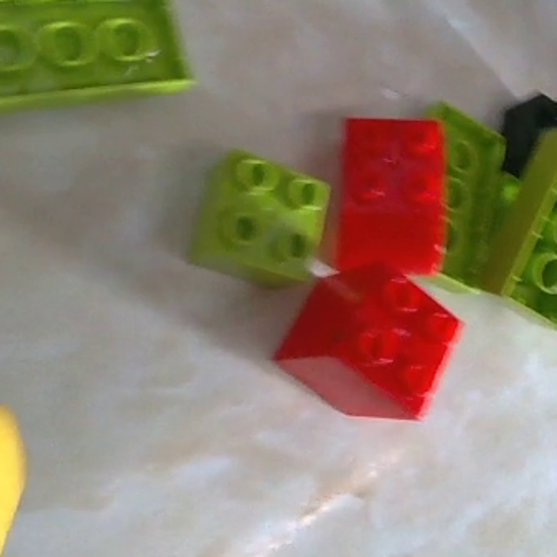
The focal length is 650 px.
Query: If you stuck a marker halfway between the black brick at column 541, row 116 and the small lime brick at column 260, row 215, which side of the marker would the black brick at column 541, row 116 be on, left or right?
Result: right
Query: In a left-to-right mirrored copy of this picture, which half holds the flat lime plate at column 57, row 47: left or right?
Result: right
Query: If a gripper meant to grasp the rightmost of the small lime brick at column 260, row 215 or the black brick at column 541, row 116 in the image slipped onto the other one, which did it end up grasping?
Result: the small lime brick
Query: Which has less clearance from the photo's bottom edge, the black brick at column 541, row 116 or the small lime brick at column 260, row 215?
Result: the small lime brick
